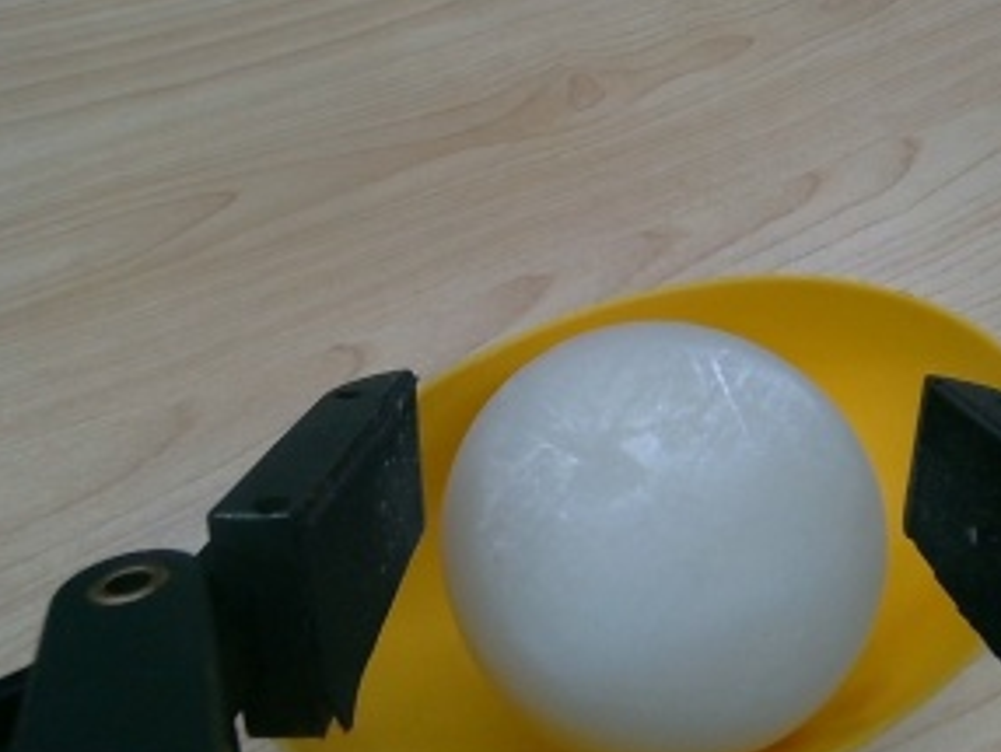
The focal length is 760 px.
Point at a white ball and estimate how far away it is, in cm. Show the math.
Pixel: (666, 529)
Endpoints: (446, 543), (883, 543)
Size in pixels = 883 - 446 = 437 px
Actual size ≈ 6.1 cm
Depth = focal length * actual size / size in pixels = 760 * 6.1 / 437 = 10.6 cm
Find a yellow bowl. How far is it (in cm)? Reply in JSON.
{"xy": [894, 344], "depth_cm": 13.5}
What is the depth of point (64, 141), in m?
0.22
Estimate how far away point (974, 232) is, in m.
0.21
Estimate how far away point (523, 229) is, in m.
0.21
